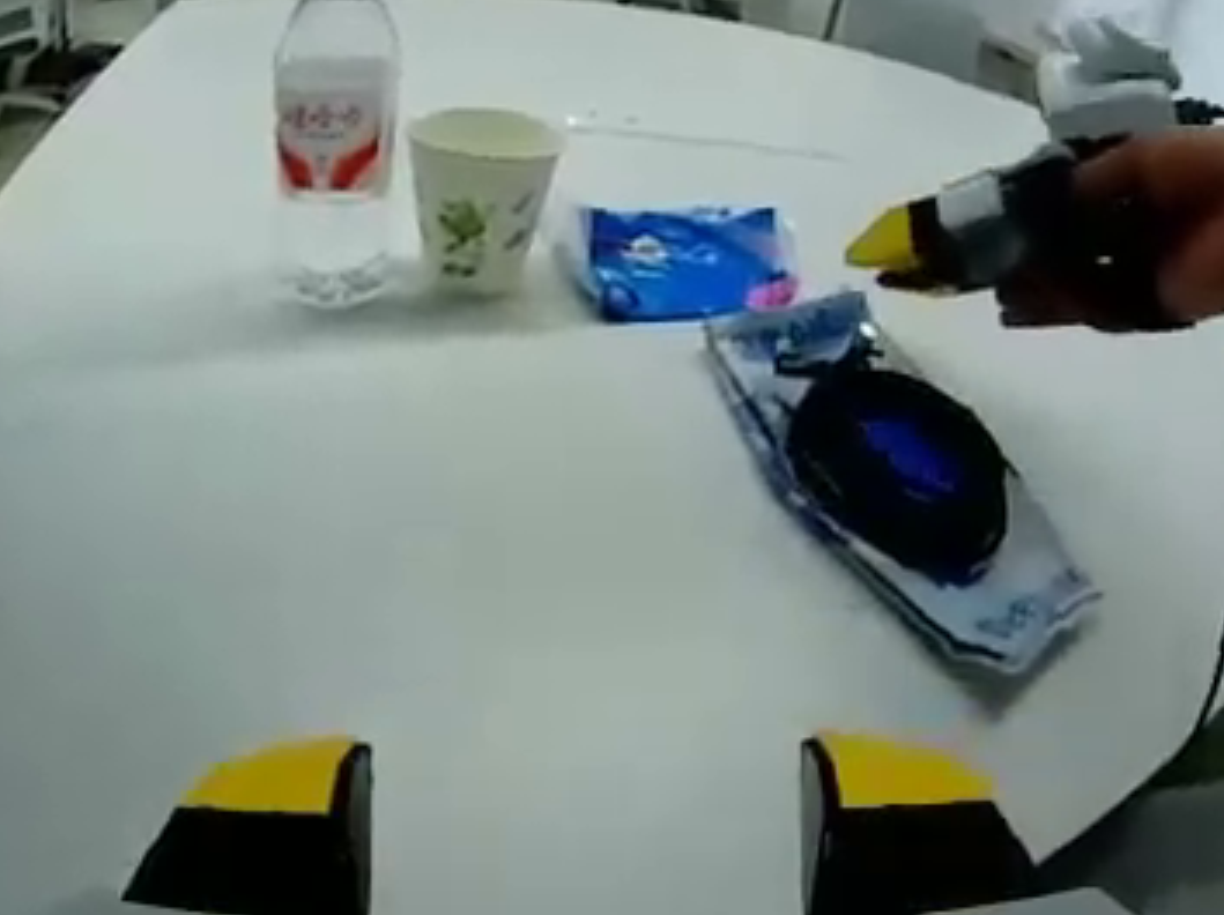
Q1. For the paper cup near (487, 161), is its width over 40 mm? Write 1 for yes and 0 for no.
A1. 1

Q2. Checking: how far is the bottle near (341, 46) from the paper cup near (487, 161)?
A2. Roughly 82 mm

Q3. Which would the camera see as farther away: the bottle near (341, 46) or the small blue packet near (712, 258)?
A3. The small blue packet

